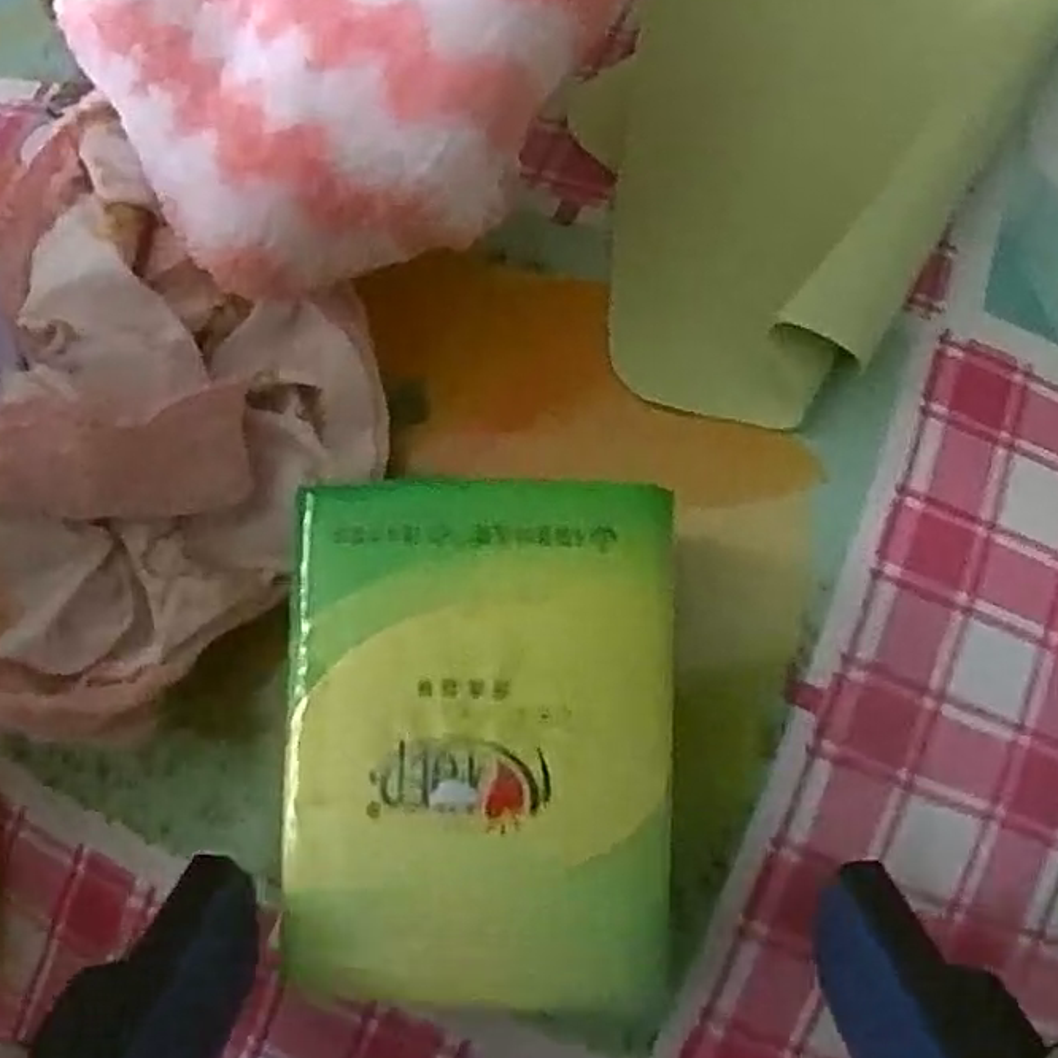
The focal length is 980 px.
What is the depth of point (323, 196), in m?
0.10
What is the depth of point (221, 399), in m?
0.12
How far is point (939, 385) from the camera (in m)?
0.13
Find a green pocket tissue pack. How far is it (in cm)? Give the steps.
Location: (478, 633)
Opposite edges: (473, 1004), (482, 481)
Size in pixels = √((482 − 473)² + (1004 − 481)²) = 523 px
Physical size ≈ 6.0 cm
Depth = focal length × physical size ÷ size in pixels = 980 × 6.0 ÷ 523 = 11.2 cm
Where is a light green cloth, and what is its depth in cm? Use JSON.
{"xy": [849, 30], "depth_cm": 14.9}
